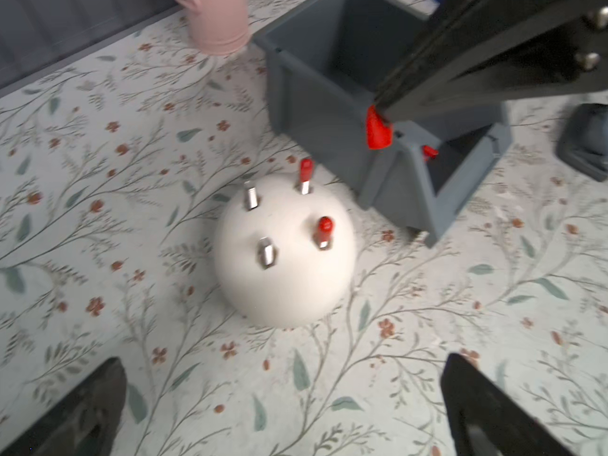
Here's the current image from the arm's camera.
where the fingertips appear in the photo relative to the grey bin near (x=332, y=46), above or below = below
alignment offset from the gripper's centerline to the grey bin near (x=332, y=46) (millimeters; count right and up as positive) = [73, 59]
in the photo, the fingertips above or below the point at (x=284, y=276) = below
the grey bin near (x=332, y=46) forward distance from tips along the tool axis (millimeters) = 397
